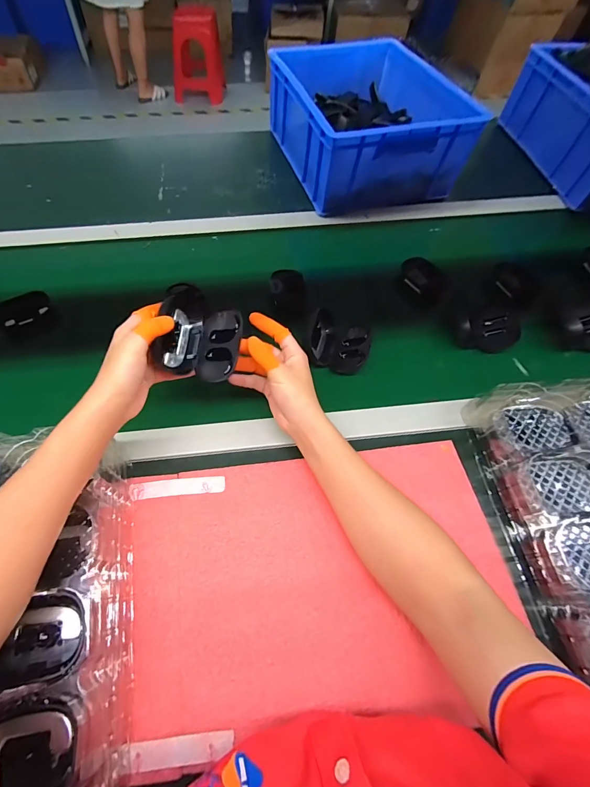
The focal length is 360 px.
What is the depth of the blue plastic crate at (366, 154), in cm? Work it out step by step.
Opposite edges: (268, 118), (491, 118)
Real size ≈ 48.5 cm
Size in the image = 491 - 268 = 223 px
Distance from the camera = focal length · real size / size in the image = 360 · 48.5 / 223 = 78.3 cm
